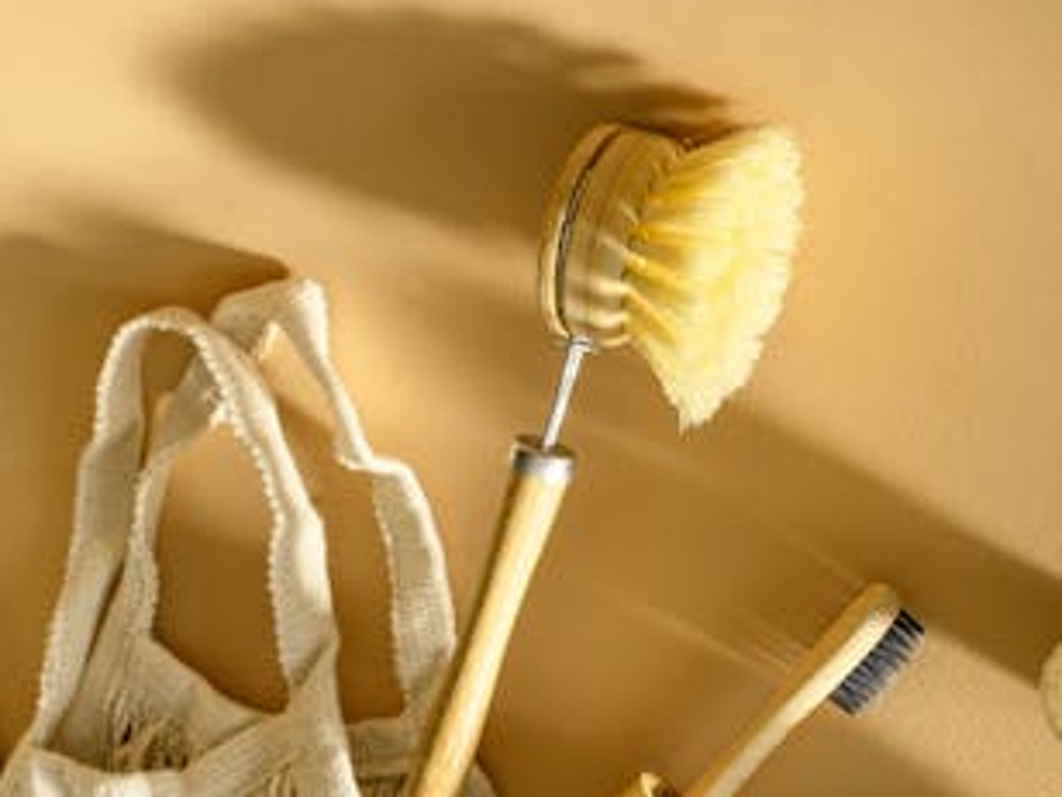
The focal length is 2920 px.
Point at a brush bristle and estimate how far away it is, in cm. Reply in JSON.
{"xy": [715, 263], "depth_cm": 64.7}
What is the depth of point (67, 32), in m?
0.720
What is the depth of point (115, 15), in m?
0.716
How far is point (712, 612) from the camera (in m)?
0.703
